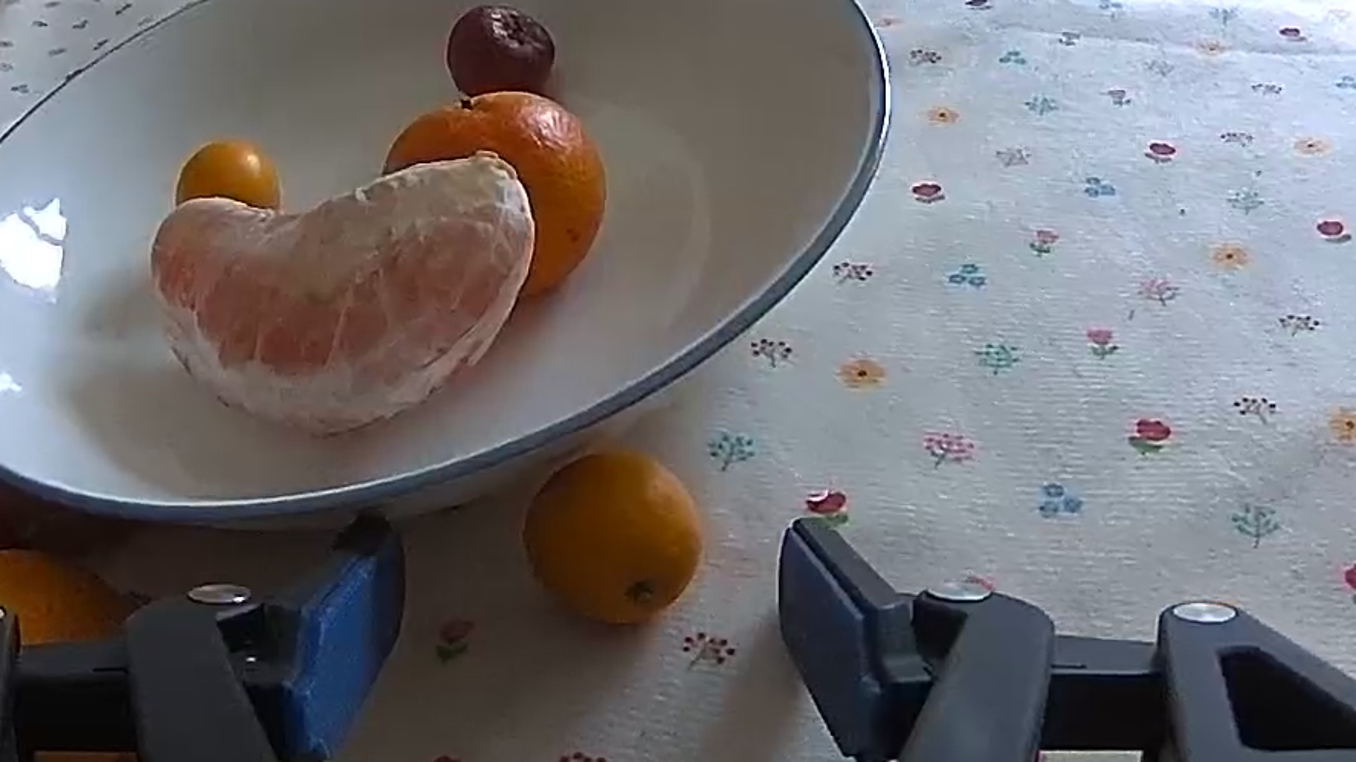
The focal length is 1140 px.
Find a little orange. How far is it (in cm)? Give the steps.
Location: (614, 536)
Edges: (549, 596), (677, 479)
Apparent span = √((677 − 549)² + (596 − 479)²) = 173 px
Real span ≈ 2.5 cm
Depth = focal length × real span ÷ apparent span = 1140 × 2.5 ÷ 173 = 16.5 cm
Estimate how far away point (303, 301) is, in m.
0.186
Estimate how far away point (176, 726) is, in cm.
7.1
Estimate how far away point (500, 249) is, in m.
0.178
